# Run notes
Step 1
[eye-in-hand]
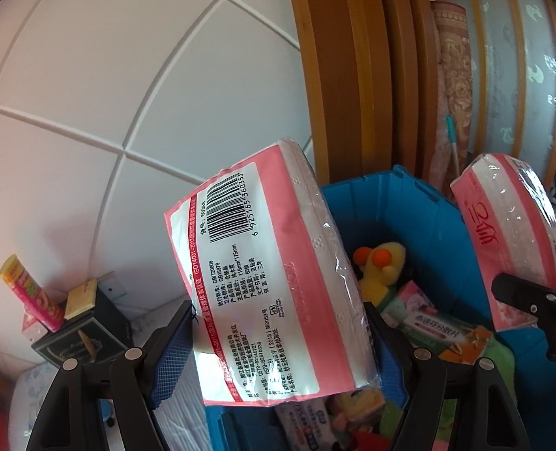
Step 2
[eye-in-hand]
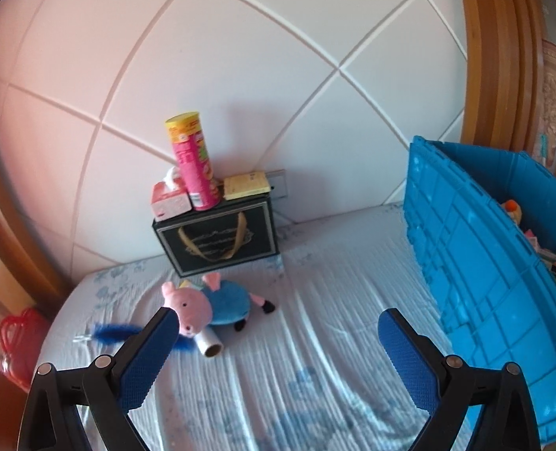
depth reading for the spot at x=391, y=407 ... 0.302 m
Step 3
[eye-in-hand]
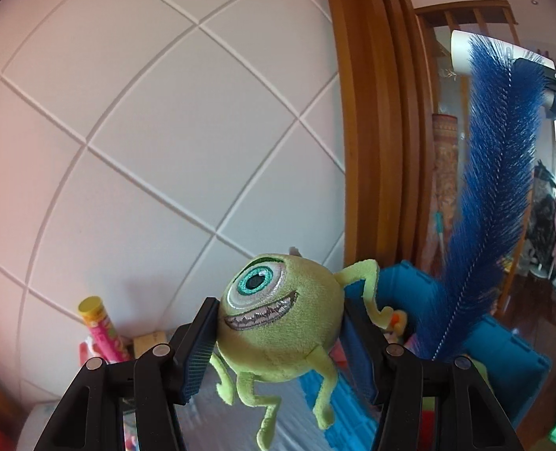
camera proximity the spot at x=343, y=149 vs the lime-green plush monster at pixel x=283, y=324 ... the lime-green plush monster at pixel x=283, y=324
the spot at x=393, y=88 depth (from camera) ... 0.668 m
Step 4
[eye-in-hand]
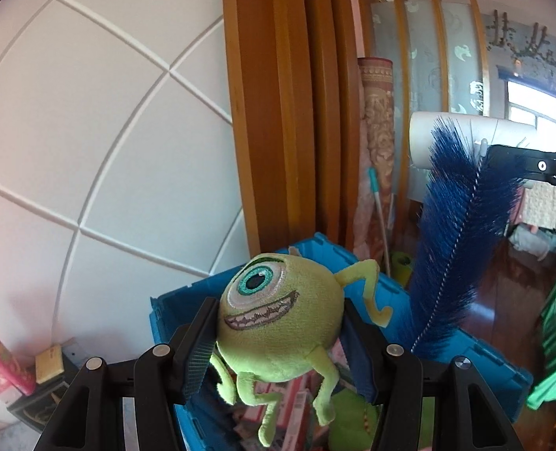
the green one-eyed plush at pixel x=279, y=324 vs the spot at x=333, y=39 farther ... the spot at x=333, y=39
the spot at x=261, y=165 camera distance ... 0.609 m
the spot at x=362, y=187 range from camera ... 0.966 m
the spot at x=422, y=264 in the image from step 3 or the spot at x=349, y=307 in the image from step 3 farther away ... the spot at x=422, y=264 in the image from step 3
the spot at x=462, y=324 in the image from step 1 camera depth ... 0.264 m
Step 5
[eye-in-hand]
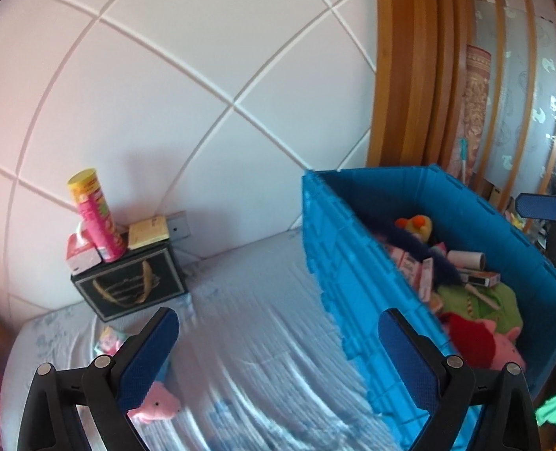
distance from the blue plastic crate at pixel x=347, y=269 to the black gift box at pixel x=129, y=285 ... 0.499 m
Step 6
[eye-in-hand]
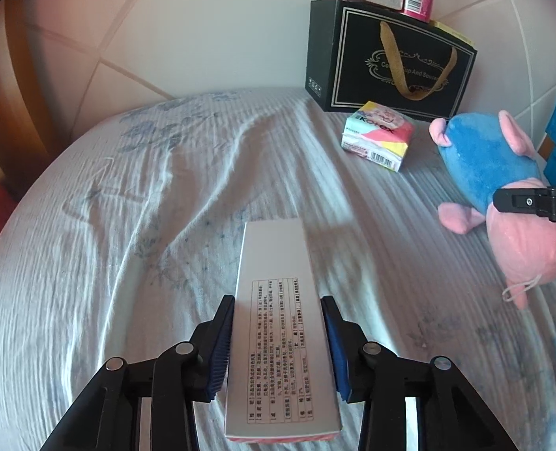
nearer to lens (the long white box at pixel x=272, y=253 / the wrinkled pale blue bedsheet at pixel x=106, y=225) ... the long white box
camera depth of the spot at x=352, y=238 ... 0.189 m
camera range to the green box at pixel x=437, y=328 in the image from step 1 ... 0.282 m
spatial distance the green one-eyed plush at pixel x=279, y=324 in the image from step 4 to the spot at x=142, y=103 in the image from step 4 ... 0.577 m
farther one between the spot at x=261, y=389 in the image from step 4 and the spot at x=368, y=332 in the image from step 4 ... the spot at x=261, y=389 in the image from step 4
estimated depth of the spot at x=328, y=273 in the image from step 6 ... 0.171 m
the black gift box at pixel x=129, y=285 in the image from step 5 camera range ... 0.505 m
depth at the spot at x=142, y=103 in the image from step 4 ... 0.448 m
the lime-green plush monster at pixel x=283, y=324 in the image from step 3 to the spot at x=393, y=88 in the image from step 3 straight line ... 0.866 m
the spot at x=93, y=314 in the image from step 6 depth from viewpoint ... 0.140 m
